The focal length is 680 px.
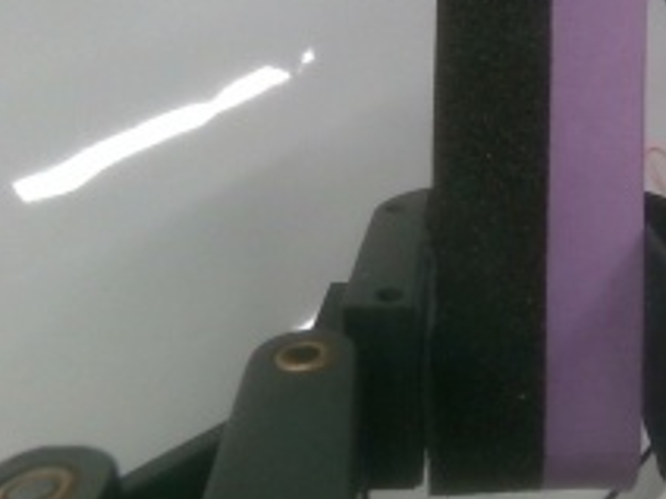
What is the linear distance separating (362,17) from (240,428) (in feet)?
0.643

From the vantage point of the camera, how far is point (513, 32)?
7.9cm

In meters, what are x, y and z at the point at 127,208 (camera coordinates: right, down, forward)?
(-0.054, -0.011, 0.196)

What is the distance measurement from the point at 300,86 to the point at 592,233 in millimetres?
157

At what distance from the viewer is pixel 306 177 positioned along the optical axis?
215 mm

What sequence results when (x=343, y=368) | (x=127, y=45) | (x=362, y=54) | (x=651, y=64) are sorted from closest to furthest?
(x=343, y=368) → (x=127, y=45) → (x=362, y=54) → (x=651, y=64)

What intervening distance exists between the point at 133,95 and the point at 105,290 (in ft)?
0.178

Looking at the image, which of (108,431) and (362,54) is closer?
(108,431)

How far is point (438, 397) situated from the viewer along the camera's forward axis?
0.083 meters

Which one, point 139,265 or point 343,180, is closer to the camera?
point 139,265

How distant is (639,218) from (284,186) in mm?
146

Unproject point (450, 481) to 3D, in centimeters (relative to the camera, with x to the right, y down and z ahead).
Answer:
(1.5, 2.8, 8.4)

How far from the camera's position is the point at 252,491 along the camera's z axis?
0.177ft

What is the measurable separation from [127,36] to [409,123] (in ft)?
0.295

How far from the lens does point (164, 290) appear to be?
0.641ft

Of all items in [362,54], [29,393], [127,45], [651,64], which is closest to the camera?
[29,393]

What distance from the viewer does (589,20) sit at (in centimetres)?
7.7

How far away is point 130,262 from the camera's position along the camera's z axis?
7.62 inches

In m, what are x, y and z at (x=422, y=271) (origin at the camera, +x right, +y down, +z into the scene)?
(0.011, 0.003, 0.082)

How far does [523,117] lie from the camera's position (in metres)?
0.077

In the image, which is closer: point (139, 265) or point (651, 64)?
point (139, 265)

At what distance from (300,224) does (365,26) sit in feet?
0.244

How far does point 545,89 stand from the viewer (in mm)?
77
